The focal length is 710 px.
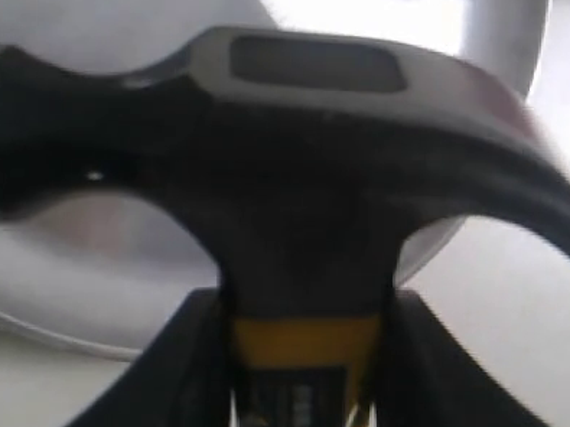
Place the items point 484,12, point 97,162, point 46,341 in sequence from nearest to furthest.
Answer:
point 97,162 < point 46,341 < point 484,12

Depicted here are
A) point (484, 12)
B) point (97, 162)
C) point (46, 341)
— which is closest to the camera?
point (97, 162)

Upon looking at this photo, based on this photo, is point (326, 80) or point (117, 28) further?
point (117, 28)

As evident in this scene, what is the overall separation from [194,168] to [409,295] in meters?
0.049

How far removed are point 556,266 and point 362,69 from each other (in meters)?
0.241

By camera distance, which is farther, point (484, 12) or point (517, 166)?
point (484, 12)

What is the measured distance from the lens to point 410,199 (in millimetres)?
86

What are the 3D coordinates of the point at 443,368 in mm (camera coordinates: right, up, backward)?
(20, -19, -91)

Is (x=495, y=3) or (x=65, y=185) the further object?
(x=495, y=3)

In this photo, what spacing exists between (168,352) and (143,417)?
0.015 metres

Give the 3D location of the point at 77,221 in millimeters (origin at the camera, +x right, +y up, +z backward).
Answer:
(-59, -2, -203)

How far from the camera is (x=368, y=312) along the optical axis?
0.097 m

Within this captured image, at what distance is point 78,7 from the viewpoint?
0.648ft

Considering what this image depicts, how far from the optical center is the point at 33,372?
20.8 centimetres

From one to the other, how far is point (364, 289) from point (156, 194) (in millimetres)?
31

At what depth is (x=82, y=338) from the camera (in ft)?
0.672

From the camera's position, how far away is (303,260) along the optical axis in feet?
0.291

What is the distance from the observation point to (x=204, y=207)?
82 millimetres

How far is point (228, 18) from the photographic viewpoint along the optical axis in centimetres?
21.8

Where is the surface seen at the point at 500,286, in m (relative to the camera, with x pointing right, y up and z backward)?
(0.087, -0.029, -0.288)

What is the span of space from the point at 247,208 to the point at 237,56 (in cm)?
2.0

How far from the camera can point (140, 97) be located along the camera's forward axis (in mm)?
80

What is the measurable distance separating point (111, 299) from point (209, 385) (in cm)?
12.1
